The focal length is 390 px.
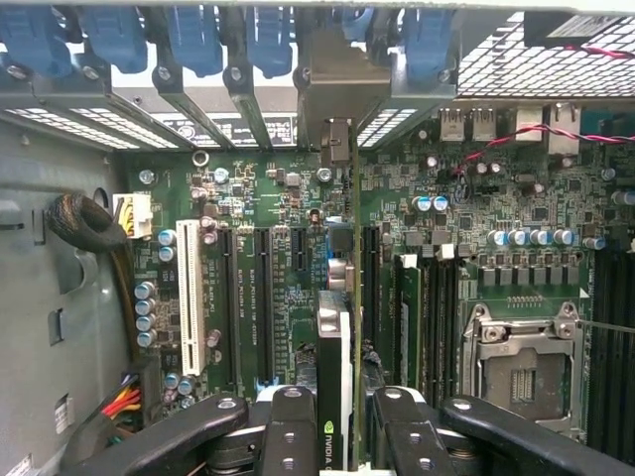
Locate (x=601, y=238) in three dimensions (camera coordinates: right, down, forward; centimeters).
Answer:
(16.9, -0.2, 22.9)

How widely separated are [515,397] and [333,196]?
166 millimetres

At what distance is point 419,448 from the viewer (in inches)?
3.21

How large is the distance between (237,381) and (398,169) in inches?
6.12

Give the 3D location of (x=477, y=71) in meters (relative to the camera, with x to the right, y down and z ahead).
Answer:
(0.065, -0.068, 0.155)

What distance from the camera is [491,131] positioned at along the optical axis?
21.0 cm

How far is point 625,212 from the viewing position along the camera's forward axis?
234 mm

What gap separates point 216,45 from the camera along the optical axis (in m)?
0.103

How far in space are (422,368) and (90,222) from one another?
0.194 metres

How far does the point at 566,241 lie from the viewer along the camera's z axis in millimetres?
226

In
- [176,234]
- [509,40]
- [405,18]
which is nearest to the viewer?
[405,18]

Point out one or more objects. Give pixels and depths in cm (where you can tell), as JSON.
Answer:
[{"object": "motherboard", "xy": [287, 267], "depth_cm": 22.8}, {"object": "processor socket", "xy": [521, 372], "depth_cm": 23.7}, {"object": "graphics card", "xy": [335, 368]}]

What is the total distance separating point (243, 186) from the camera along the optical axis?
223mm

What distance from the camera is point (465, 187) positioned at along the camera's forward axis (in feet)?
0.748

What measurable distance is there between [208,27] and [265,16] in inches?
0.58

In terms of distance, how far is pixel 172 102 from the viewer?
0.122m

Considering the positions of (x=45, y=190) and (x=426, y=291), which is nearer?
(x=45, y=190)

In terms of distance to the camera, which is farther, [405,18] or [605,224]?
[605,224]
